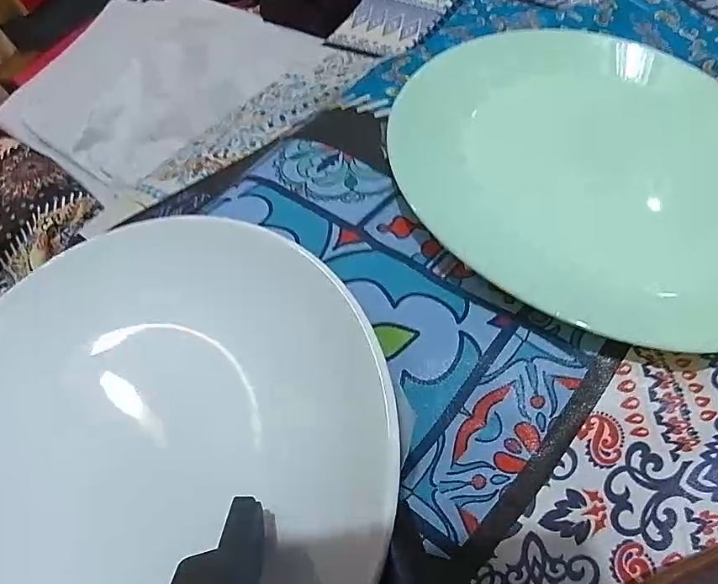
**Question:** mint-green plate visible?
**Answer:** Yes

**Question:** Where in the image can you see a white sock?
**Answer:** No white sock in view

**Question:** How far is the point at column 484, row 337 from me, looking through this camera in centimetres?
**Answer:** 15.3 cm

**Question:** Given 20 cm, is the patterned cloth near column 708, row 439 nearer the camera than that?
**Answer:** Yes

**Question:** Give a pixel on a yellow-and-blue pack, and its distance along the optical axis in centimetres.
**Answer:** No yellow-and-blue pack visible

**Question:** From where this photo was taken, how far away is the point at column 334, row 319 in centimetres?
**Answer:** 13.5 cm

